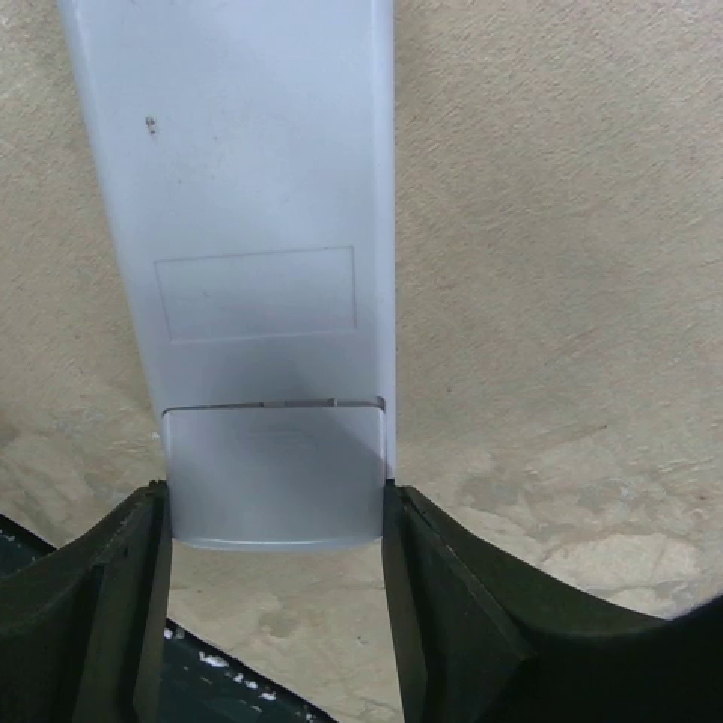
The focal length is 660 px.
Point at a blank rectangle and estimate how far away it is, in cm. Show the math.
Position in the image: (283, 292)
Edge pixels: (161, 302), (355, 287)
Size in the image = sqrt((355 - 161)**2 + (302 - 287)**2) = 195 px
Physical size ~ 3.7 cm
Distance = focal length * physical size / size in the image = 660 * 3.7 / 195 = 12.5 cm
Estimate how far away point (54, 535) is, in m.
0.19
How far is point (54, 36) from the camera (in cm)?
12.1
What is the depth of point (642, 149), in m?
0.13
